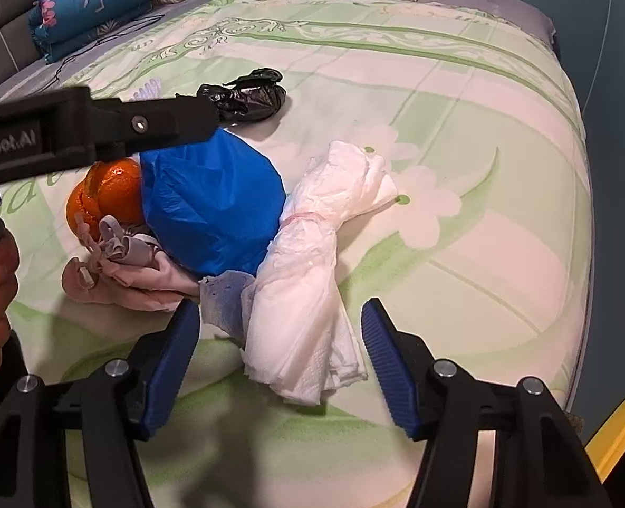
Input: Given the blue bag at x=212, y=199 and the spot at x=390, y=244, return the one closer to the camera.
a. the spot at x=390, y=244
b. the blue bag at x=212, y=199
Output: b
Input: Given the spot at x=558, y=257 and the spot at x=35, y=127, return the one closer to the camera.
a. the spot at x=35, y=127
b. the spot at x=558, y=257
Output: a
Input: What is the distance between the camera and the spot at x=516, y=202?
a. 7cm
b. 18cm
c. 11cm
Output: b
